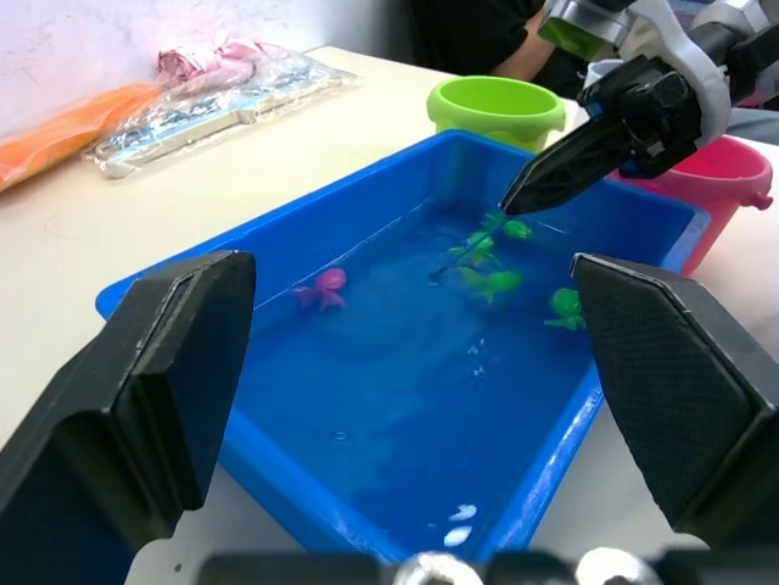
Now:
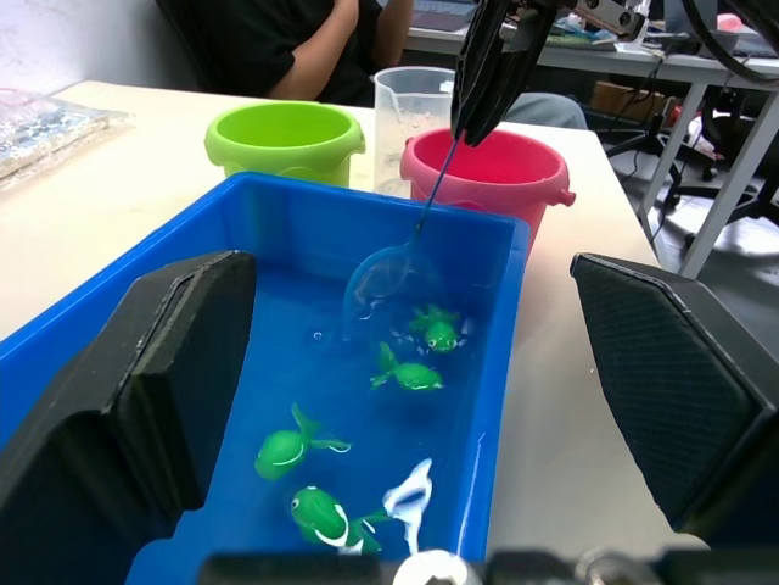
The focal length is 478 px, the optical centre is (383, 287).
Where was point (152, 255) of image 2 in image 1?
[378, 175]
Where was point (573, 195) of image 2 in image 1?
[770, 200]
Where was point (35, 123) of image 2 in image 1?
[292, 74]
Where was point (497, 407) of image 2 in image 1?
hidden
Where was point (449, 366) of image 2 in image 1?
hidden
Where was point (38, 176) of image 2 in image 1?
[286, 114]
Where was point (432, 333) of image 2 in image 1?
hidden
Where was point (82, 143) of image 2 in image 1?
[320, 94]
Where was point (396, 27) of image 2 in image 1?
hidden
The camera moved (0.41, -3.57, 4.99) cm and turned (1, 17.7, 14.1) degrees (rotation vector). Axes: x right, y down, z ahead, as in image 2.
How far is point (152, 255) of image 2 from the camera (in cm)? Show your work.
In image 1: (378, 175)
Lens distortion: small
Without the rotation = (378, 175) rotated by (-1, -17.7, -14.1) degrees = (198, 201)
Parallax in y = 201 − 255 = -54 px
Pixels from centre = 201 − 287 = -86 px
Depth = (focal length × move down − pixels from centre × move ahead) / parallax = (478 × (-3.57) − (-86) × 4.99) / (-54) = (-1706.46 − (-429.14)) / (-54) = -1277.32 / (-54) = 23.7 cm
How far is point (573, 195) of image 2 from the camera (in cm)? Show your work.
In image 1: (770, 200)
Lens distortion: too large to triangulate
Depth ≈ 27.4 cm
